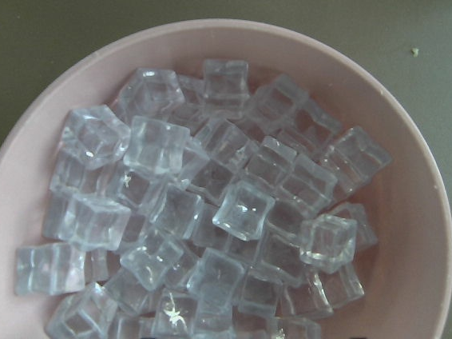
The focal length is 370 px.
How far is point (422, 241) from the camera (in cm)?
17.1
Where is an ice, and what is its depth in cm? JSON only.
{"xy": [49, 269], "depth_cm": 16.7}
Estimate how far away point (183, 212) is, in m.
0.19
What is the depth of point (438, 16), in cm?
26.7
